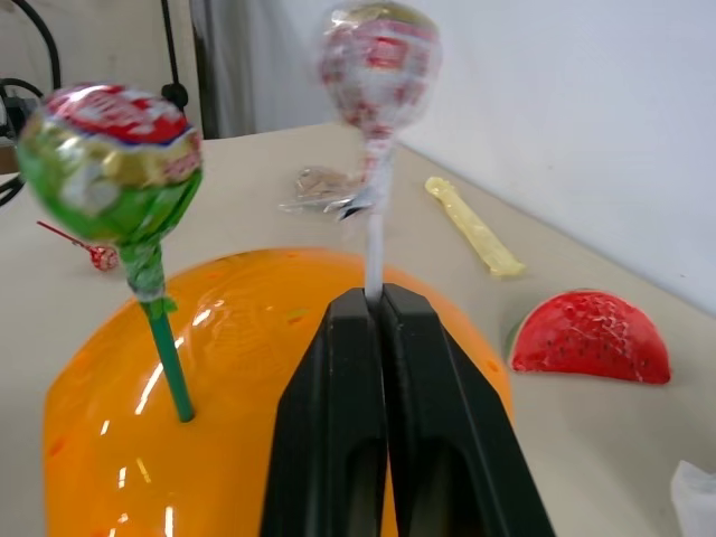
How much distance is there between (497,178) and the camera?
0.640 metres

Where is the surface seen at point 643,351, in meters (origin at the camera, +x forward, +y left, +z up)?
(0.377, -0.256, -0.074)

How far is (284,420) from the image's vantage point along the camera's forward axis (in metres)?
0.062

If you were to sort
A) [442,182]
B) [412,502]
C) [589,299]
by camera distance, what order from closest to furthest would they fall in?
1. [412,502]
2. [589,299]
3. [442,182]

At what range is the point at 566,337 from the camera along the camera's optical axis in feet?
1.242

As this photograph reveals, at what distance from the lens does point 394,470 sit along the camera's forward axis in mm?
66

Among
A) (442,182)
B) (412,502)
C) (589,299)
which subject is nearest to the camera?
(412,502)

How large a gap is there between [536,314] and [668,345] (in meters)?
0.162

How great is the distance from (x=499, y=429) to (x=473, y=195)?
0.629 m

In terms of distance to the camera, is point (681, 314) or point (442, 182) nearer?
point (681, 314)

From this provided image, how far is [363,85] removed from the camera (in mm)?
104

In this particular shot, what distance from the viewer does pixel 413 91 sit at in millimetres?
106

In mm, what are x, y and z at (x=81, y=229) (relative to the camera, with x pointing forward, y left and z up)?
(78, 48, 7)

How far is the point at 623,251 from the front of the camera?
0.533 m

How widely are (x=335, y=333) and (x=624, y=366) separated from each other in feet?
1.310

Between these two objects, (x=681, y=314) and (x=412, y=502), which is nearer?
(x=412, y=502)

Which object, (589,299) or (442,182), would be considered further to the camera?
(442,182)

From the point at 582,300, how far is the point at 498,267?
0.122m

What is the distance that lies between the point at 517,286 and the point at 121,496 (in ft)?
1.469

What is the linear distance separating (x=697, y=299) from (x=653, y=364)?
0.172 meters

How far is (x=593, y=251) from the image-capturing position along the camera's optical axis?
560 mm

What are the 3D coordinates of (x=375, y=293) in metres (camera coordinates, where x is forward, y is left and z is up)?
(0.092, -0.005, -0.006)

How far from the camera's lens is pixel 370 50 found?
10.3 centimetres
